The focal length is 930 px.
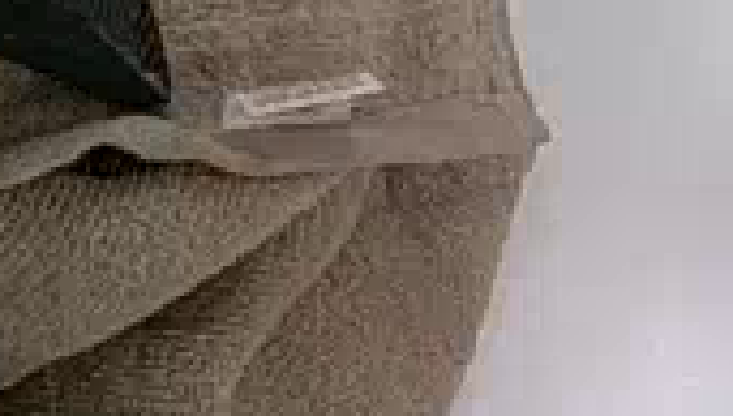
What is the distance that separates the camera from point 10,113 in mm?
200

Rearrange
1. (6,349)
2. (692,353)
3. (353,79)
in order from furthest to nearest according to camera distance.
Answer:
(692,353) → (353,79) → (6,349)

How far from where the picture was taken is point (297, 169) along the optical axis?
211mm

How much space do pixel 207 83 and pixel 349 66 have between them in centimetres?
3.5

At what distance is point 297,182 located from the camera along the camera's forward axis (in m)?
0.215

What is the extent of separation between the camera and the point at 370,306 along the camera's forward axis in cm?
24.3

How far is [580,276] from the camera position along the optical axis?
307 mm

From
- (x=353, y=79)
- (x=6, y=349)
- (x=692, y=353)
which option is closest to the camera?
(x=6, y=349)

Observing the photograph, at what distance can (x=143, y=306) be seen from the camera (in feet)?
0.657

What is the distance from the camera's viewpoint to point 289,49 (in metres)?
0.227

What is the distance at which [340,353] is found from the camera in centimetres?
23.6

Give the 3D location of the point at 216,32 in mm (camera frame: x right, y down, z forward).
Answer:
(-32, -39, 219)

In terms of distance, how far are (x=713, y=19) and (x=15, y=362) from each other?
0.306 m

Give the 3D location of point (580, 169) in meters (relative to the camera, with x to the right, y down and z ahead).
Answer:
(0.076, -0.014, 0.323)

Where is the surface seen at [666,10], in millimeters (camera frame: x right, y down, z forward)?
(122, -80, 370)

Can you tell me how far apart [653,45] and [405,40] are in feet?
0.518

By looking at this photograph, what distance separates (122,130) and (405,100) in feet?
0.243

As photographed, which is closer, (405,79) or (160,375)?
(160,375)

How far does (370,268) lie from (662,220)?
13.7 cm

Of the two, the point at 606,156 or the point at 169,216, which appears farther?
the point at 606,156

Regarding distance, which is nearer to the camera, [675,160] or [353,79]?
[353,79]

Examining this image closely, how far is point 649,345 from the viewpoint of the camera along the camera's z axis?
311 millimetres

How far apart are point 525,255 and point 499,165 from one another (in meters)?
0.051
